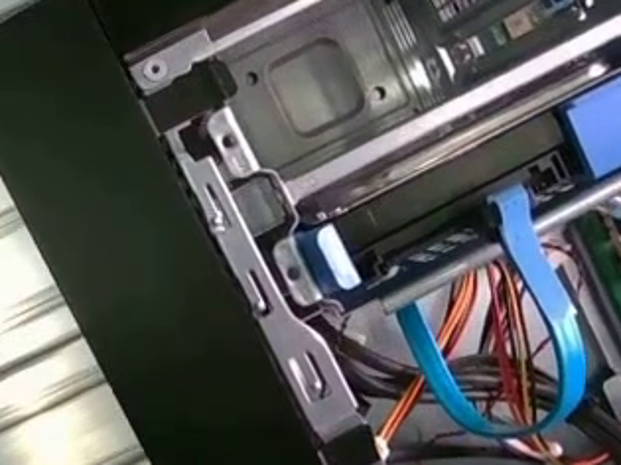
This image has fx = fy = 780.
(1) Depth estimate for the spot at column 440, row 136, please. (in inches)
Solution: 8.2 inches.
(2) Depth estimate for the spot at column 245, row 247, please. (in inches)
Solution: 7.1 inches.
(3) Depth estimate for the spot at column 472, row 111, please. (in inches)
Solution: 8.0 inches.
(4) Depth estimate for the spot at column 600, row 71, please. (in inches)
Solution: 8.5 inches.
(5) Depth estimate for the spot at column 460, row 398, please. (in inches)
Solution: 9.7 inches.
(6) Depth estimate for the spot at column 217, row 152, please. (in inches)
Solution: 7.4 inches.
